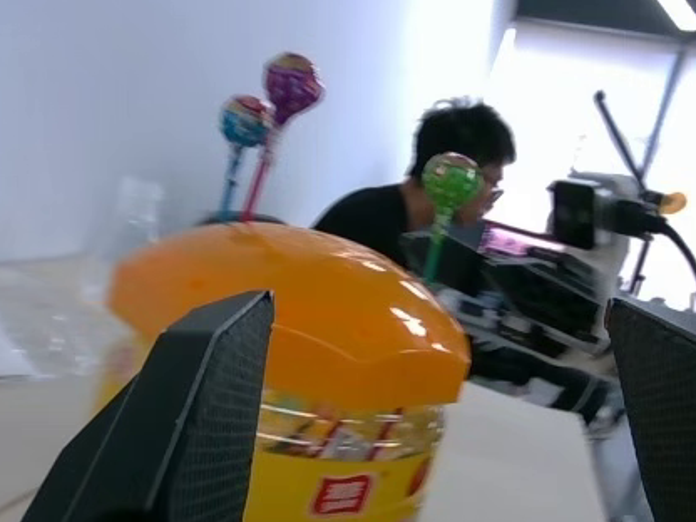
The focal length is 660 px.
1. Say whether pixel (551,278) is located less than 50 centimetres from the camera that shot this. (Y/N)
Y
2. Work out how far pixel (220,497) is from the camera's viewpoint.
7.7 centimetres
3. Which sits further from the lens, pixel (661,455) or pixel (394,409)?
Pixel (394,409)
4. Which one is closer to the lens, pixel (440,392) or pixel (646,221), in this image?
Pixel (440,392)
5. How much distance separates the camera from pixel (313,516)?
21.0 centimetres
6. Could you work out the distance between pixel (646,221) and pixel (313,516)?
25.8 centimetres
